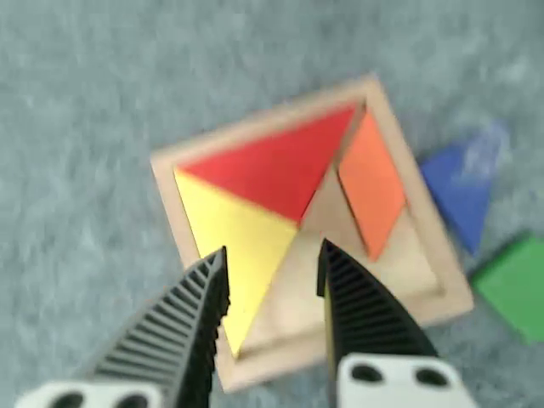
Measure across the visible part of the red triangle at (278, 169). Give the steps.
Actual size ≈ 4.4 cm
Endpoints: (267, 137), (298, 222)
Size in pixels = √((298 - 267)² + (222 - 137)²) = 90 px
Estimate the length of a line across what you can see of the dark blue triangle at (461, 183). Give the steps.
Actual size ≈ 3.0 cm
Endpoints: (422, 172), (490, 191)
Size in pixels = √((490 - 422)² + (191 - 172)²) = 71 px
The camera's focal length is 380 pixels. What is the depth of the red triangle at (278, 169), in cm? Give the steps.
Distance = focal length × actual size / size in pixels = 380 × 4.4 / 90 = 18.6 cm
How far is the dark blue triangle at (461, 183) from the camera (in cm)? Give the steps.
Distance = focal length × actual size / size in pixels = 380 × 3.0 / 71 = 16.1 cm
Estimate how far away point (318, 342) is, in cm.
17.5
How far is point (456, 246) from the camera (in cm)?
17.8
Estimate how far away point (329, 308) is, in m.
0.099
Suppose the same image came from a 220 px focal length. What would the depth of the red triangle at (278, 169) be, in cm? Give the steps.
Distance = focal length × actual size / size in pixels = 220 × 4.4 / 90 = 10.8 cm
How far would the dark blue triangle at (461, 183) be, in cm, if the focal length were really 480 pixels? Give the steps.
Distance = focal length × actual size / size in pixels = 480 × 3.0 / 71 = 20.3 cm
